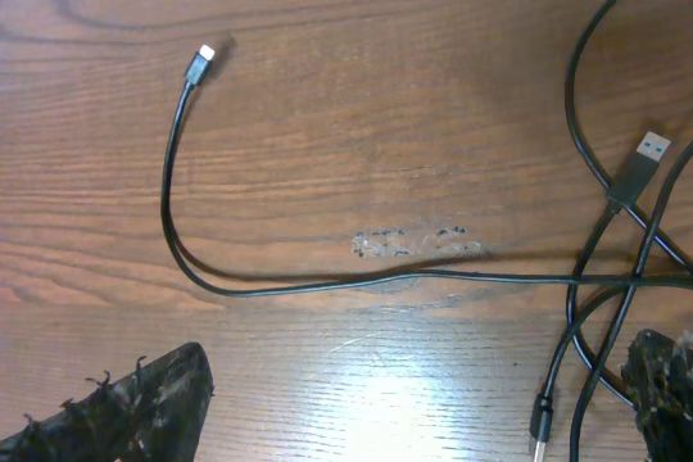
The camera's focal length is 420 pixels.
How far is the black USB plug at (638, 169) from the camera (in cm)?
22.6
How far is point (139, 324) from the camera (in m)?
0.32
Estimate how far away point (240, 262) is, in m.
0.29
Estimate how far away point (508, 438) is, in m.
0.24
